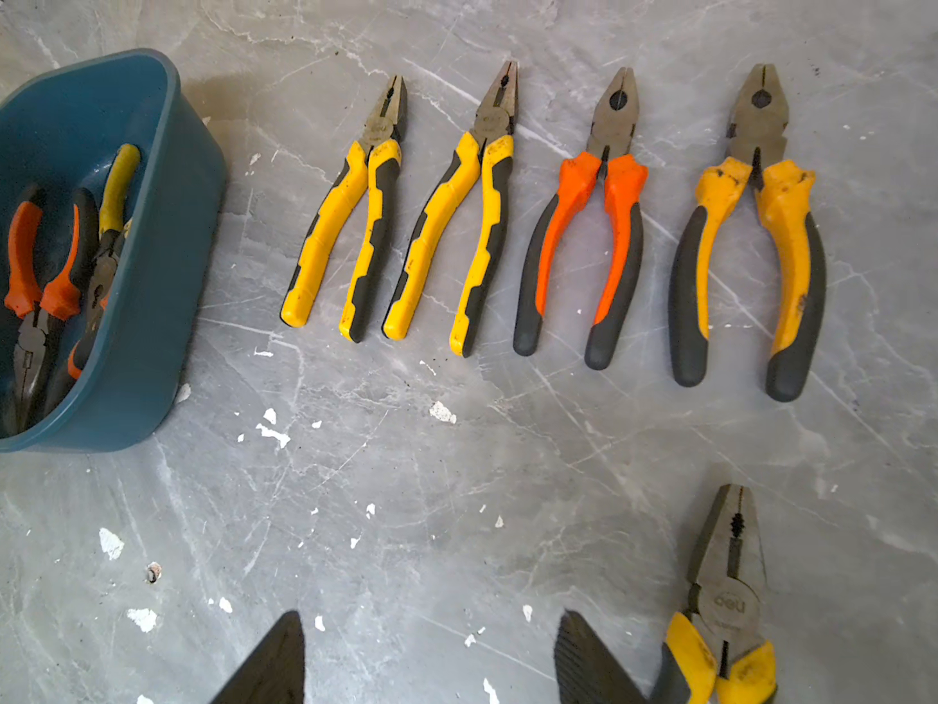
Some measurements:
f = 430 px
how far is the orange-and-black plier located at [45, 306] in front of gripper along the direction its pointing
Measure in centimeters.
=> Roughly 21.7 cm
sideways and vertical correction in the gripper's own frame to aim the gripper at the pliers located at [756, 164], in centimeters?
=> 16.4 cm to the right, 8.4 cm up
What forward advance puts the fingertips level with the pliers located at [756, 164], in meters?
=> Roughly 0.176 m
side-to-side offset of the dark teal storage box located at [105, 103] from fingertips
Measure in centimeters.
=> 22.9 cm to the left
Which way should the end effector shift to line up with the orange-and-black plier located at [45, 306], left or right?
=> Left
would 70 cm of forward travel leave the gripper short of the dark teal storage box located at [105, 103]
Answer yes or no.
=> No
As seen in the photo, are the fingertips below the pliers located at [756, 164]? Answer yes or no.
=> Yes
